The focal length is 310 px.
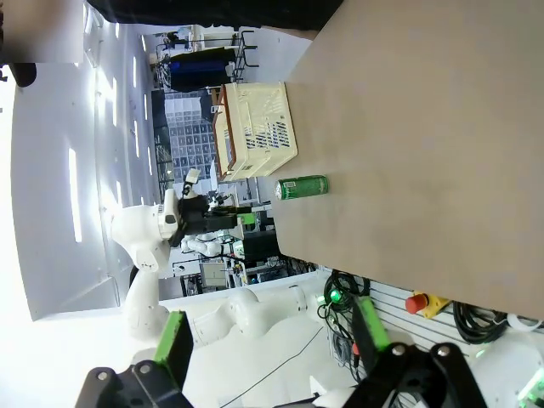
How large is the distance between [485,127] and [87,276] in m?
3.84

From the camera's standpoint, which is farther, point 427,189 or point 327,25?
point 327,25

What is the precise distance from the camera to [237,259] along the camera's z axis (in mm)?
3068

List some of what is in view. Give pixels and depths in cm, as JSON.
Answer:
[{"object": "can", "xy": [301, 187], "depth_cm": 76.5}, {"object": "basket", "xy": [255, 127], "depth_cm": 93.8}]

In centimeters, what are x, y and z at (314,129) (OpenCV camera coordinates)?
(10.8, -21.9, 80.6)

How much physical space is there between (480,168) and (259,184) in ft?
14.39

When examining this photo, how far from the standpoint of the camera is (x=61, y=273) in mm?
2548

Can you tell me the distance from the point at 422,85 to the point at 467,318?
0.45 metres

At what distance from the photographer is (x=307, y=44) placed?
2.66 m

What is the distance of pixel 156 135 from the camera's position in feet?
18.61

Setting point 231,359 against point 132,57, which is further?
point 132,57

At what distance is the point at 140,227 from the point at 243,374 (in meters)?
1.23

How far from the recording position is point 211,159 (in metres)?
5.80

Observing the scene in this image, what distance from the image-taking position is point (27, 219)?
2.13m

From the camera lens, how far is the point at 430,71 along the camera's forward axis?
385 millimetres

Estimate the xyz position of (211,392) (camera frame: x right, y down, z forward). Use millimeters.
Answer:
(-353, 1005, 1461)

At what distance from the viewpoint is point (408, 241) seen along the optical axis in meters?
0.52

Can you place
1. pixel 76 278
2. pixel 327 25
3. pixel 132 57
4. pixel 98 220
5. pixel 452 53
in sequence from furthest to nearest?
1. pixel 132 57
2. pixel 98 220
3. pixel 76 278
4. pixel 327 25
5. pixel 452 53
